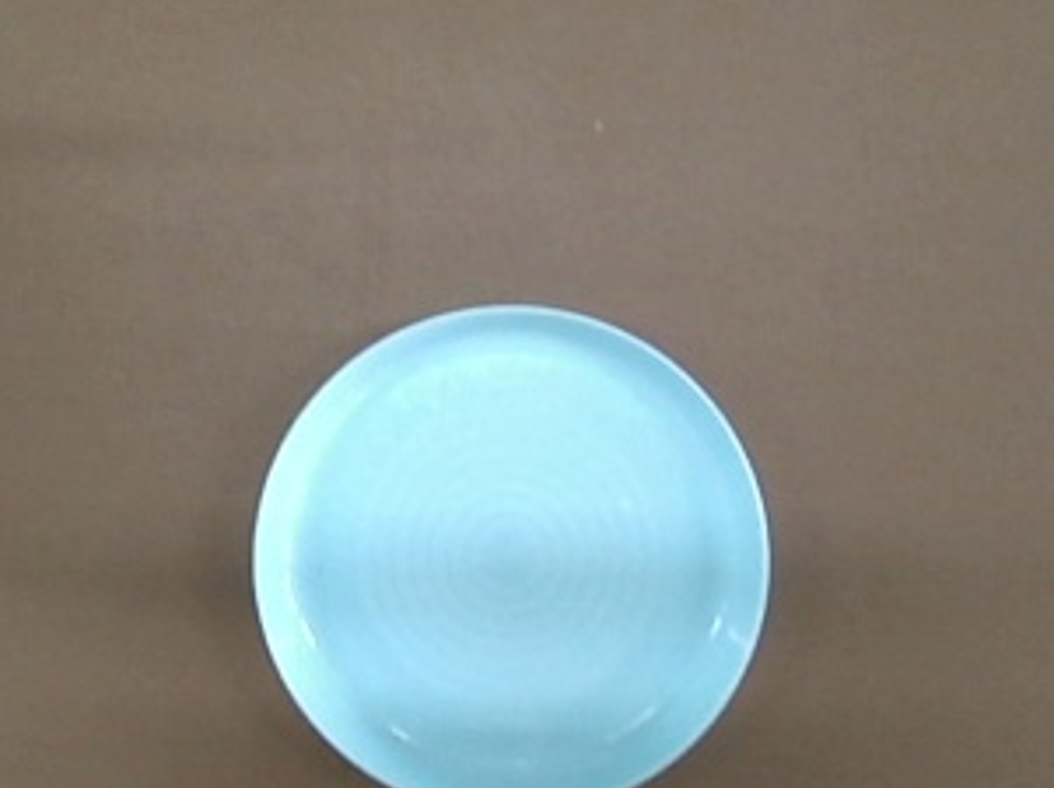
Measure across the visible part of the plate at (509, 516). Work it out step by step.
Actual span ≈ 18.5 cm
Edge pixels: (253, 560), (768, 560)
Span in the image = 768 − 253 = 515 px
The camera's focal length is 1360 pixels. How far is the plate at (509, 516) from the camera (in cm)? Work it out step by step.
Distance = focal length × actual span / span in the image = 1360 × 18.5 / 515 = 48.9 cm
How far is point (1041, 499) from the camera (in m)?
0.495
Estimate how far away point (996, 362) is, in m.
0.492
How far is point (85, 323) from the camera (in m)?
0.506
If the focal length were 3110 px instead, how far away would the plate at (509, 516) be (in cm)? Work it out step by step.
Distance = focal length × actual span / span in the image = 3110 × 18.5 / 515 = 111.7 cm
